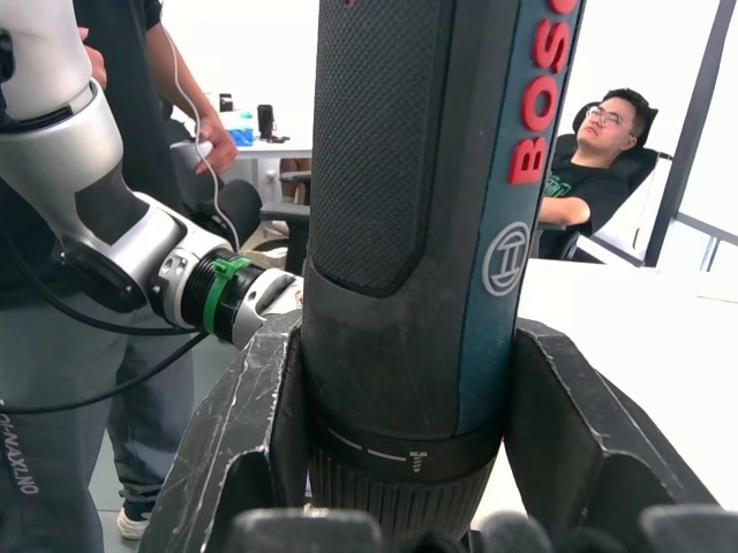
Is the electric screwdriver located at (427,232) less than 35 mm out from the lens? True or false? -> false
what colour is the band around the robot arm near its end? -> green
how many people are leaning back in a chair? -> just one
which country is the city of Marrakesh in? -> Marrakesh is in Morocco.
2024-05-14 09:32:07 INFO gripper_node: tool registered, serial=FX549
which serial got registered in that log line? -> The registered serial is FX549.
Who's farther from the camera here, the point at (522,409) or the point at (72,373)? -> Probably the point at (72,373).
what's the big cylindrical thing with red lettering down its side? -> a Bosch cordless screwdriver
